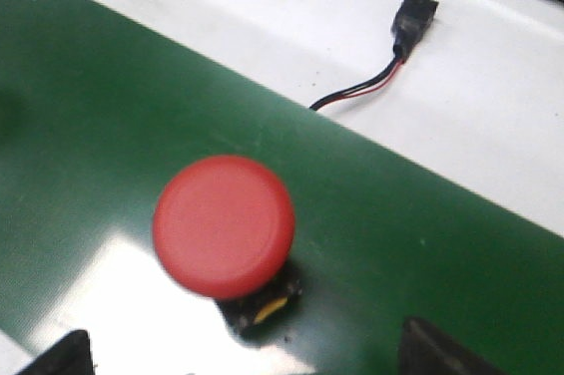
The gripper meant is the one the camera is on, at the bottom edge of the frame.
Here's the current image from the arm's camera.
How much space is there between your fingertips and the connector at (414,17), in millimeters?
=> 256mm
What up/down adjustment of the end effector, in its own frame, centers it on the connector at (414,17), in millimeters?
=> up: 85mm
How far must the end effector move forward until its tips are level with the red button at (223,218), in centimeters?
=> 2.3cm
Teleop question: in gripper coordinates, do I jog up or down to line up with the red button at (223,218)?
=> up
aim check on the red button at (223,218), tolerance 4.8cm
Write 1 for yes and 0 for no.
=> 1
